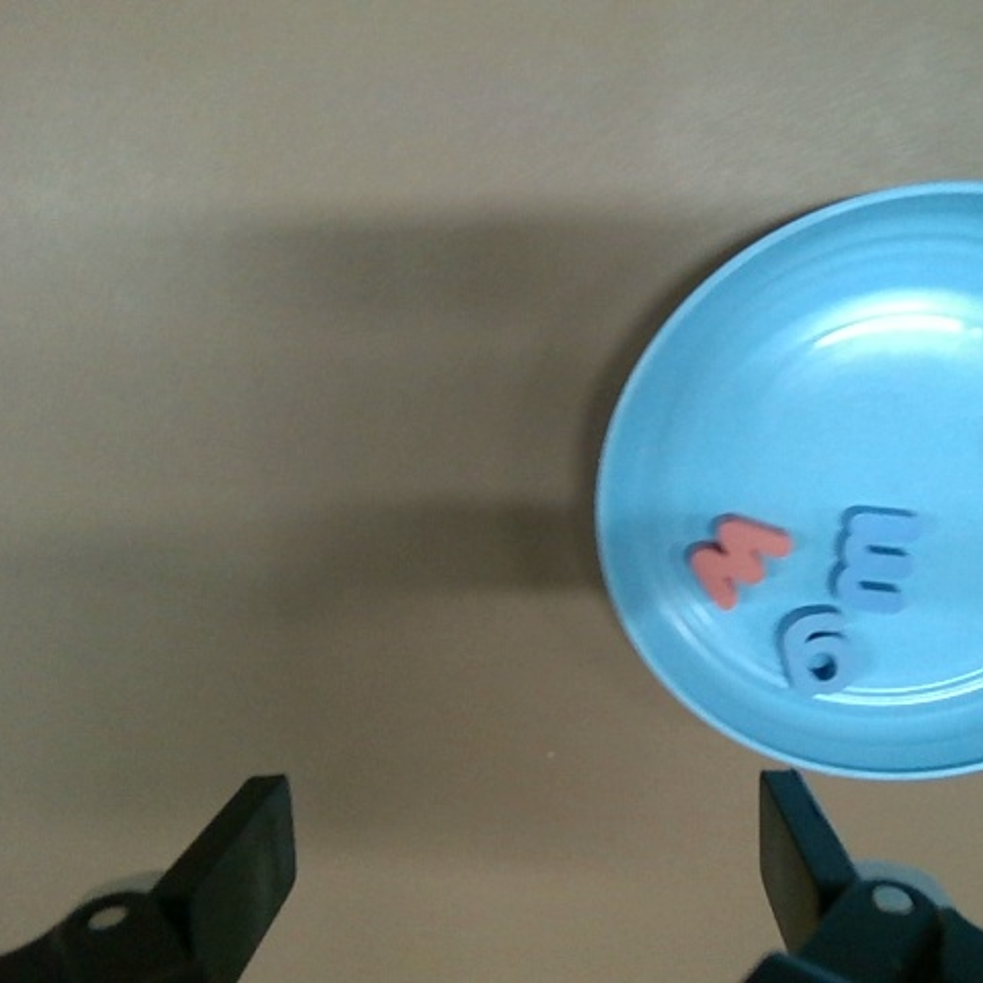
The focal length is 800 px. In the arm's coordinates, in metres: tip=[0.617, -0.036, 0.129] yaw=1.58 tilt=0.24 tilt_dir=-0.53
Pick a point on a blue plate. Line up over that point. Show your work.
Blue plate: pixel (914, 476)
Spot straight below the gripper: (591, 544)
Offset right in the picture ≈ 0.110 m
Offset up in the picture ≈ 0.029 m
Picture right, in the arm's axes = (cos(yaw), sin(yaw)) = (cos(1.58), sin(1.58)) = (-0.009, 1.000)
Picture up, in the arm's axes = (-sin(yaw), cos(yaw)) = (-1.000, -0.009)
Move = offset right × picture right + offset up × picture up = 0.110 × (-0.009, 1.000) + 0.029 × (-1.000, -0.009) = (-0.030, 0.110) m
Target = tip + move = (0.617, -0.036) + (-0.030, 0.110) = (0.587, 0.074) m
Distance to move = √((-0.030)² + 0.110²) = 0.114 m
Already lined up (within 0.02 m)? 0.114 ≥ 0.02, so no
